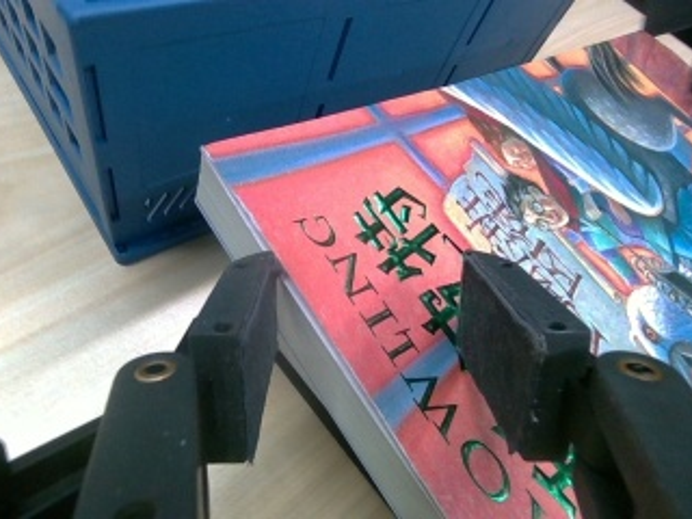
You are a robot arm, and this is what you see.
<question>how much further back is the spot at (35, 94) compared to the spot at (522, 232)</question>
<answer>about 4.8cm</answer>
<question>Along the viewing direction, how far away is the spot at (509, 215)?</question>
<answer>about 13.6cm</answer>
<question>Depth-wise, the spot at (139, 215) or the spot at (11, 405): which comes first?</question>
<answer>the spot at (11, 405)</answer>
<question>The spot at (33, 444): less than 6cm from camera? (Y/N)</question>
<answer>N</answer>
<question>How far off is the spot at (35, 94) from the spot at (509, 215)?</question>
<answer>about 18.4cm</answer>
<question>What distance is the spot at (368, 331) from the camera at?</question>
<answer>about 9.5cm</answer>
